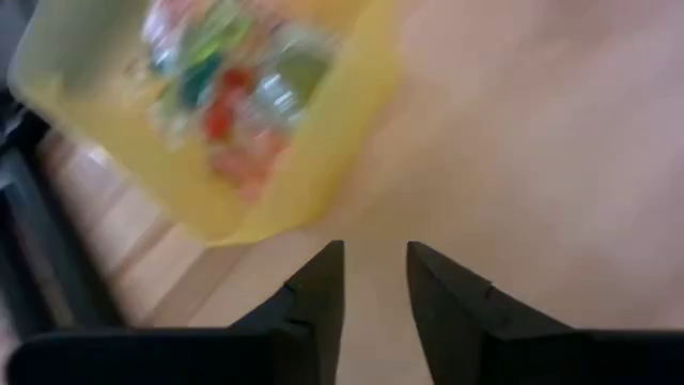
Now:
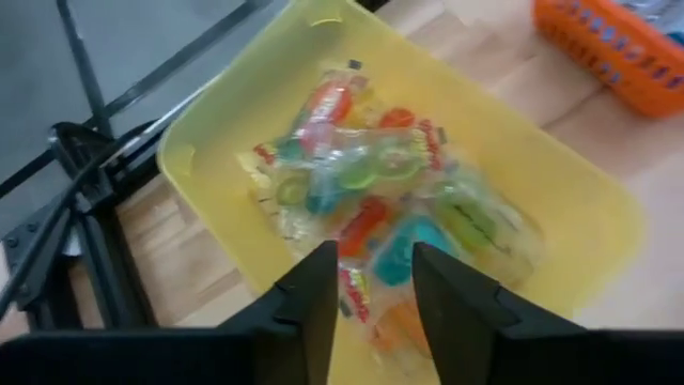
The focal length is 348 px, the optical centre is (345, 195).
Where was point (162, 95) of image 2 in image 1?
hidden
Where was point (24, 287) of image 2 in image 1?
out of view
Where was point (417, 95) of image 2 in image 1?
out of view
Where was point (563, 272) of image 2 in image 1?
[390, 86]
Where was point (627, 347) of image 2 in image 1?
on the gripper
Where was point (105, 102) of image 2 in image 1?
hidden
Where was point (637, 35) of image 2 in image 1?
out of view
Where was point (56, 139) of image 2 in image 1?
out of view
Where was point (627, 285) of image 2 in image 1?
[444, 81]
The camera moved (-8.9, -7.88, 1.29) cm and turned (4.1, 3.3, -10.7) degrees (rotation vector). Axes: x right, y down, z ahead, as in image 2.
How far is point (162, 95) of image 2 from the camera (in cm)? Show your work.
In image 1: hidden, so can't triangulate
Estimated depth ≈ 138.6 cm
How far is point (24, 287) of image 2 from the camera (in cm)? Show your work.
In image 1: out of view, so can't triangulate
Estimated depth ≈ 23.4 cm
